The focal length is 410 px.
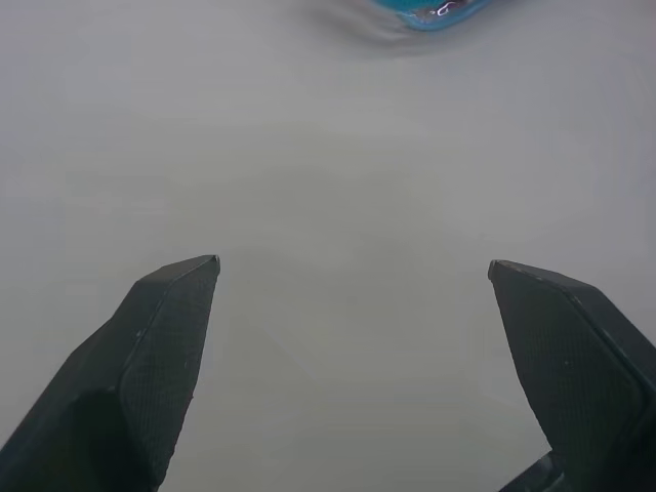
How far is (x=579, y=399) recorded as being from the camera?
6.5 cm

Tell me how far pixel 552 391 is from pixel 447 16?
19.2 centimetres

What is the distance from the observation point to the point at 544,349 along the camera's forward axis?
75 mm

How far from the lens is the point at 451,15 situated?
201 millimetres

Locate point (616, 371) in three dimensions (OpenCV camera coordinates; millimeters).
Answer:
(43, 18, 59)

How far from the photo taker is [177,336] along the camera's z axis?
0.238 feet

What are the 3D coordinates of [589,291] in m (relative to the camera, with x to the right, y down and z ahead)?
(0.047, 0.008, 0.072)

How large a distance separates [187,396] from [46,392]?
25 mm

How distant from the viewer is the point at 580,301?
69 millimetres

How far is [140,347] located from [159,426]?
0.048 feet

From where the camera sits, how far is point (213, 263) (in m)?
0.10

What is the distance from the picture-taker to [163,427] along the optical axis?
0.217 feet

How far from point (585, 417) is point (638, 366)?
0.042 ft

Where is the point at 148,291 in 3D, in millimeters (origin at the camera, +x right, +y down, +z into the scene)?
(-31, 8, 70)

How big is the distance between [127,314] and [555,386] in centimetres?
7.5

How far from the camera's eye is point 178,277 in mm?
75

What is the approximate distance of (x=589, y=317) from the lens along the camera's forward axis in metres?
0.07
